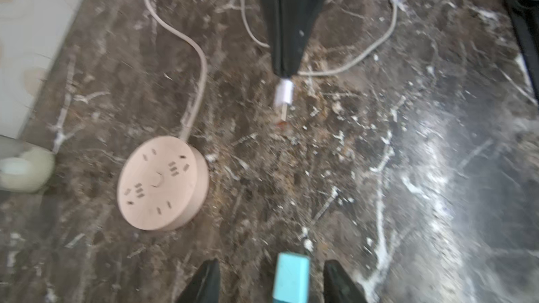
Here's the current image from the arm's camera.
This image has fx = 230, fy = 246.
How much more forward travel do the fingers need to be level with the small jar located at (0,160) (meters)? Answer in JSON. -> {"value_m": 0.184}
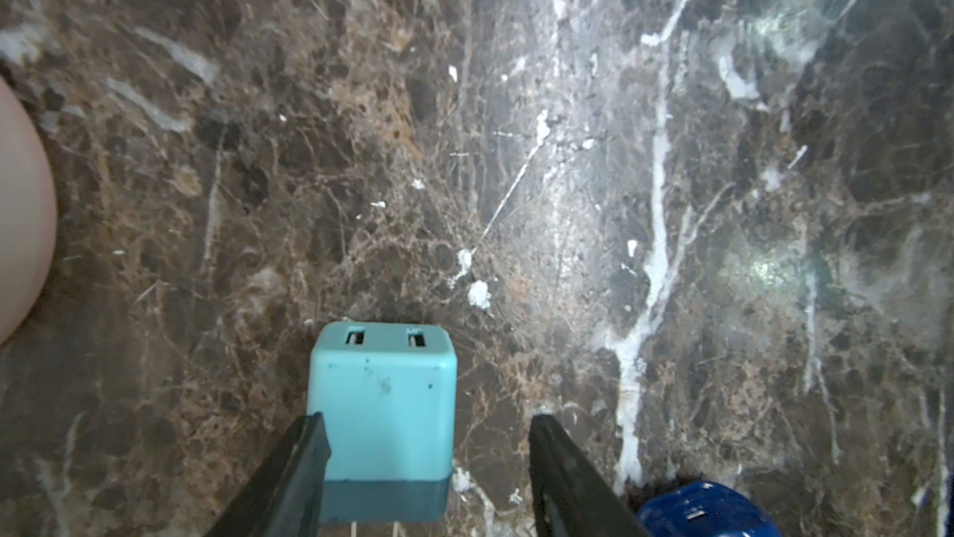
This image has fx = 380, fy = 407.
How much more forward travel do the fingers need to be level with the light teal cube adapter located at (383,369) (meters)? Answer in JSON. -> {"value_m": 0.009}
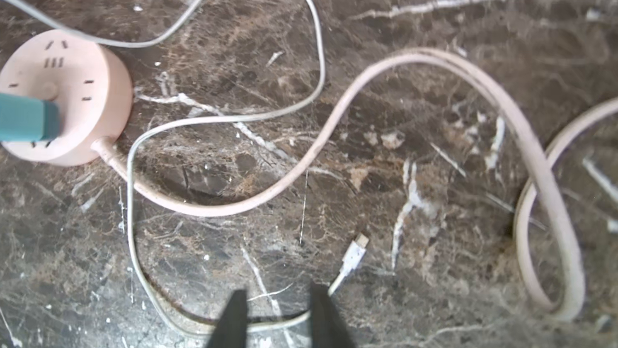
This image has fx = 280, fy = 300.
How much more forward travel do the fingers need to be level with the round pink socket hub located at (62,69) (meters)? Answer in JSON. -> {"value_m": 0.154}
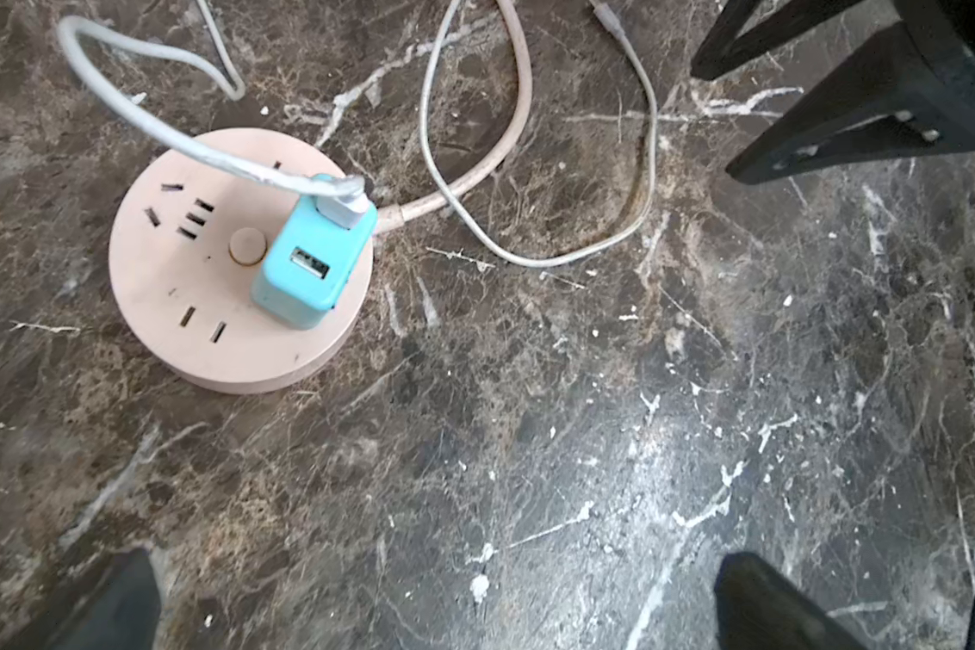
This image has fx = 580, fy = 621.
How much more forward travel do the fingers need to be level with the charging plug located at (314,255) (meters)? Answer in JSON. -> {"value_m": 0.102}
